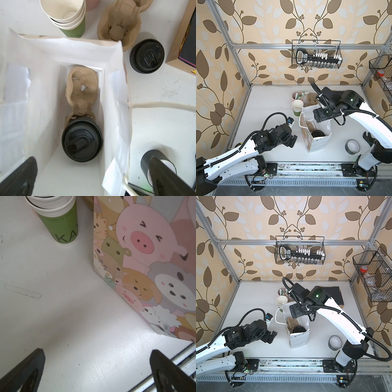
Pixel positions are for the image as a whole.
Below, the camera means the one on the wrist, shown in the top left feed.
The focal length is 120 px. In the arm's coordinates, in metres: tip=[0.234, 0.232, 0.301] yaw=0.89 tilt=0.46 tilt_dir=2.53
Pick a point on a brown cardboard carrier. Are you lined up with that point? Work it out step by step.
Brown cardboard carrier: pixel (82, 87)
Going straight down, the gripper lands at: (94, 110)
Gap right in the picture ~ -0.031 m
Gap up in the picture ~ 0.067 m
Picture right, in the arm's axes = (cos(yaw), sin(yaw)) = (cos(0.89), sin(0.89)) = (0.629, 0.777)
Picture up, in the arm's axes = (-sin(yaw), cos(yaw)) = (-0.777, 0.629)
Move = gap right * picture right + gap up * picture up = -0.031 * (0.629, 0.777) + 0.067 * (-0.777, 0.629) = (-0.072, 0.018) m
New position = tip + move = (0.234, 0.232) + (-0.072, 0.018) = (0.162, 0.250) m
Distance to move = sqrt((-0.072)**2 + 0.018**2) = 0.074 m
Lined up (within 0.02 m)? 0.074 >= 0.02, so no
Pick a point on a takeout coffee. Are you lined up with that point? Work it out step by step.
Takeout coffee: pixel (82, 141)
Going straight down, the gripper lands at: (94, 110)
Gap right in the picture ~ -0.024 m
Gap up in the picture ~ -0.043 m
Picture right, in the arm's axes = (cos(yaw), sin(yaw)) = (cos(0.89), sin(0.89)) = (0.629, 0.777)
Picture up, in the arm's axes = (-sin(yaw), cos(yaw)) = (-0.777, 0.629)
Move = gap right * picture right + gap up * picture up = -0.024 * (0.629, 0.777) + (-0.043) * (-0.777, 0.629) = (0.018, -0.046) m
New position = tip + move = (0.234, 0.232) + (0.018, -0.046) = (0.252, 0.186) m
Distance to move = sqrt(0.018**2 + (-0.046)**2) = 0.049 m
Lined up (within 0.02 m)? 0.049 >= 0.02, so no
